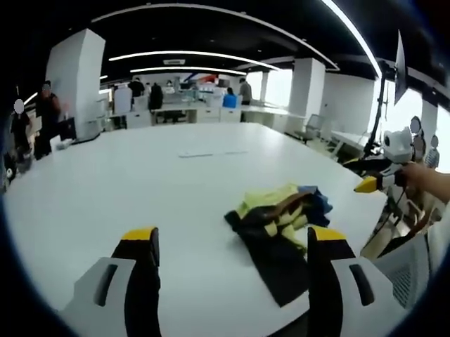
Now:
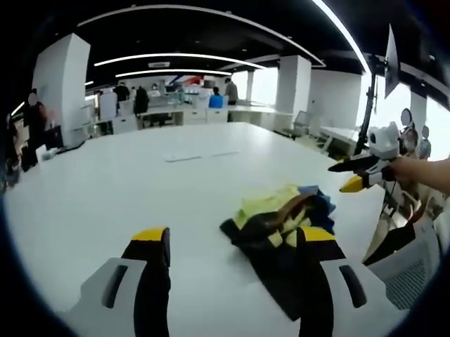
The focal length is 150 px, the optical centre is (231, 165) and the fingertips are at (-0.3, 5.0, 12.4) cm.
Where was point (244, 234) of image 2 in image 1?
[244, 223]
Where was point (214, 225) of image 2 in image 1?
[219, 214]
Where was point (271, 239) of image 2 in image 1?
[267, 228]
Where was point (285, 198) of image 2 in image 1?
[284, 195]
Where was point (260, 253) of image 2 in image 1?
[256, 241]
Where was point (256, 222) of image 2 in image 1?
[256, 213]
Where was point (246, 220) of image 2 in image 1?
[247, 211]
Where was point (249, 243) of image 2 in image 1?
[247, 231]
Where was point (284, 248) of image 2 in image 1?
[280, 240]
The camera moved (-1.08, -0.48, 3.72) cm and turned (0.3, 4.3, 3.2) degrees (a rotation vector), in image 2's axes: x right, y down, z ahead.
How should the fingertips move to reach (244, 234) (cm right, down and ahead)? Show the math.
Match in image 1: (244, 223)
Lens distortion: too large to triangulate
Depth ≈ 21.8 cm
Right of the camera ≈ 2.1 cm
Down from the camera ≈ 10.9 cm
Offset = (right, down, depth) - fingertips = (2.1, 10.9, 21.8) - (-0.3, 5.0, 12.4) = (2.4, 5.9, 9.4) cm
Between the fingers? no
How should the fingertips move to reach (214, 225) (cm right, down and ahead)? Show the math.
Match in image 1: (219, 214)
Lens distortion: small
With the camera's turn undone = (219, 214) rotated by (-0.3, -4.3, -3.2) degrees = (210, 216)
Shift in y = 216 - 225 = -9 px, too small to triangulate
Depth ≈ 26.6 cm
Right of the camera ≈ -3.1 cm
Down from the camera ≈ 11.2 cm
Offset = (right, down, depth) - fingertips = (-3.1, 11.2, 26.6) - (-0.3, 5.0, 12.4) = (-2.8, 6.2, 14.2) cm
Between the fingers? no
